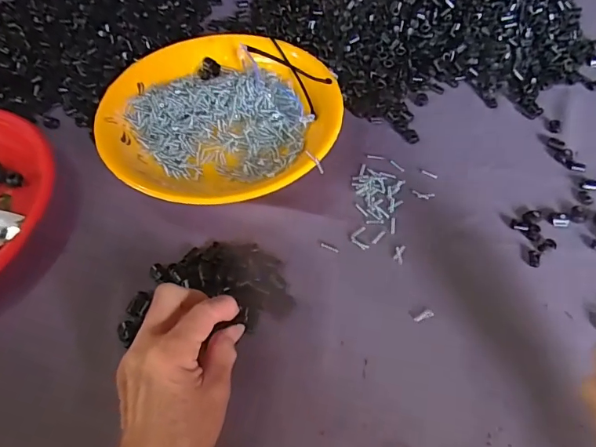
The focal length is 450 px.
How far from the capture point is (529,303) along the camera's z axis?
37.1 centimetres

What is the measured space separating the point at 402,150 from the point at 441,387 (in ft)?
0.752

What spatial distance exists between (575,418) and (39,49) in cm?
61.9

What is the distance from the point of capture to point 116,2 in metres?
0.520

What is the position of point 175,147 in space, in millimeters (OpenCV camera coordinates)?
(-125, -77, 447)

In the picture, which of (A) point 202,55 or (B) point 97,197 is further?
(A) point 202,55

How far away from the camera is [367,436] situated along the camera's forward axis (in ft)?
1.029

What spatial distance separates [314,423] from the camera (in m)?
0.316

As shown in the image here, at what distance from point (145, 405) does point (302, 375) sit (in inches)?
4.57

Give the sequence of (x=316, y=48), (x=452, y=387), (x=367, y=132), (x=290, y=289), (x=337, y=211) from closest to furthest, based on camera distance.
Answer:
(x=452, y=387), (x=290, y=289), (x=337, y=211), (x=367, y=132), (x=316, y=48)

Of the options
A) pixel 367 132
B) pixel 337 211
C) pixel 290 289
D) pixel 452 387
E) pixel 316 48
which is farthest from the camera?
pixel 316 48

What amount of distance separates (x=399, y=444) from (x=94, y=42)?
1.642 feet

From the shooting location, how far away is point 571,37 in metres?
0.549

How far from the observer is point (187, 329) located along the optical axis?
0.941ft

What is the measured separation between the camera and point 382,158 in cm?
45.2

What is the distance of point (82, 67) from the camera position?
48.5cm

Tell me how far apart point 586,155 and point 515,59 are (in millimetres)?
141

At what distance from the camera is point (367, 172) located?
0.441 meters

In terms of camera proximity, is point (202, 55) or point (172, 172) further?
point (202, 55)

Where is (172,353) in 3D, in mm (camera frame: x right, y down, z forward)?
(-78, 80, 272)

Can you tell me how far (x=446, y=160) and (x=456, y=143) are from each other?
2.7 cm

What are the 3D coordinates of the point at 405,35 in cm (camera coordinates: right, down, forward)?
(12.3, -21.7, 52.4)

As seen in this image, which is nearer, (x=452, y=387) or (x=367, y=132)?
(x=452, y=387)
